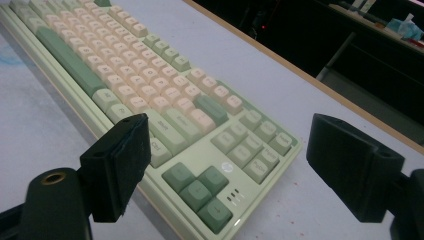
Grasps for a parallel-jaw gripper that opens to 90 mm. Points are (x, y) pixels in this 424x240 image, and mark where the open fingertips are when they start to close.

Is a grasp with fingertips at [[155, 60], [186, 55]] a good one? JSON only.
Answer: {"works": true}

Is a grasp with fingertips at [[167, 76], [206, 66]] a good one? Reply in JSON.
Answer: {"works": false, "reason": "slips"}

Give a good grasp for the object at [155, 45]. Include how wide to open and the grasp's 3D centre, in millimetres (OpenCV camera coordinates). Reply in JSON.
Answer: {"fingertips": [[152, 57], [179, 50]], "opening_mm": 48, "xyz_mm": [-57, -84, 275]}

